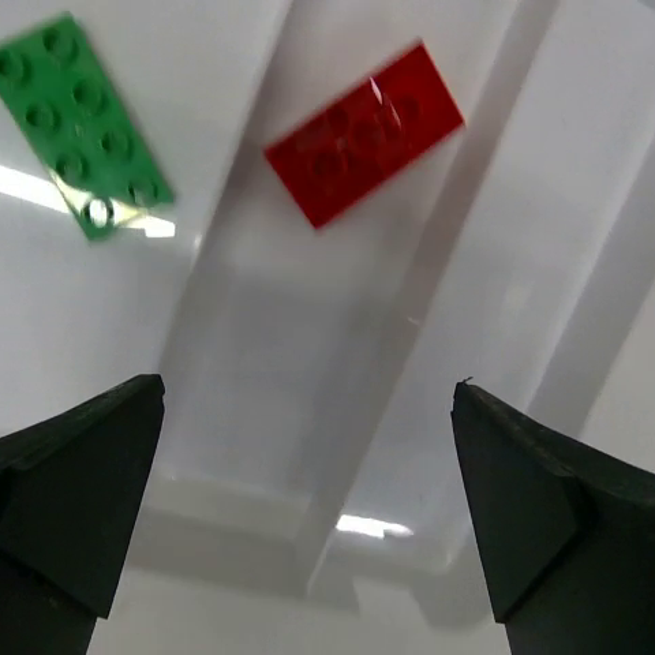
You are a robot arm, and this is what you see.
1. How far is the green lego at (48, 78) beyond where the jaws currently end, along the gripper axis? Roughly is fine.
~8 centimetres
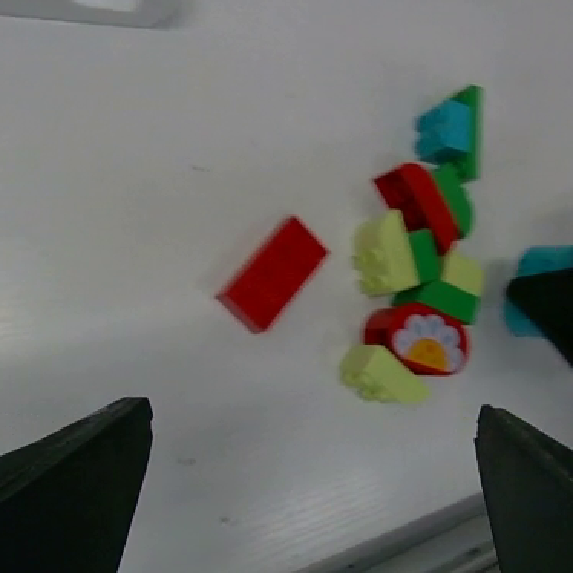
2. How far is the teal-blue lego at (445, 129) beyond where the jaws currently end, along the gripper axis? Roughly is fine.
~27 centimetres
